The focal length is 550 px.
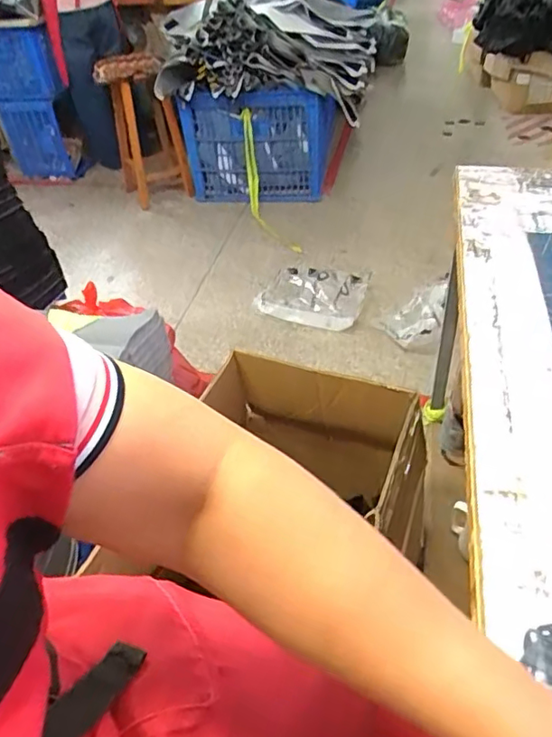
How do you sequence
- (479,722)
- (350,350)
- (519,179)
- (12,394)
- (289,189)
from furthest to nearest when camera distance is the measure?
1. (289,189)
2. (350,350)
3. (519,179)
4. (479,722)
5. (12,394)

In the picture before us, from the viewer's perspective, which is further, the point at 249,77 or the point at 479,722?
the point at 249,77

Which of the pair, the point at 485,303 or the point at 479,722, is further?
the point at 485,303

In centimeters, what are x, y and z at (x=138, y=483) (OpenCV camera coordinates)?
(-6.4, 5.3, 26.0)

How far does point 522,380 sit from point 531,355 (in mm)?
36

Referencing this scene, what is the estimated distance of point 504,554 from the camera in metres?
0.403

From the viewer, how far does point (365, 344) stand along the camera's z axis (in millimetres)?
1725

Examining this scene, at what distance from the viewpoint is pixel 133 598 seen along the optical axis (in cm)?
43.9

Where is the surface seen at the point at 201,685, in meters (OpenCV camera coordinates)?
(-0.050, 0.214, 0.379)

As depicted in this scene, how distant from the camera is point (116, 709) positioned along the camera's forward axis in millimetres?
343

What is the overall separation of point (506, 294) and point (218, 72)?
172.9 centimetres

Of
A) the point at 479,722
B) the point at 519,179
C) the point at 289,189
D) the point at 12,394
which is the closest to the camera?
the point at 12,394

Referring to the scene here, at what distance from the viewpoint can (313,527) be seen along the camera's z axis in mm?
280

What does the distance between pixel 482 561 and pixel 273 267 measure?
5.529 feet

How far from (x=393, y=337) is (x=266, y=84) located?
112.0 centimetres

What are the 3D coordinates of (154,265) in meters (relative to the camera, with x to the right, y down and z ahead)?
(-0.473, -0.404, 2.163)

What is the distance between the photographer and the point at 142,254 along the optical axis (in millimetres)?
2195

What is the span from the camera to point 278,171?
2.291m

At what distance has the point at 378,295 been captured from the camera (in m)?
1.990

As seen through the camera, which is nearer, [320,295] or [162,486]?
[162,486]

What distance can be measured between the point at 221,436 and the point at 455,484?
37.14 inches

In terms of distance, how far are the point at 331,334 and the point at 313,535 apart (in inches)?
59.14

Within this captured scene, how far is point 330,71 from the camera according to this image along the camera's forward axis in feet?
7.264
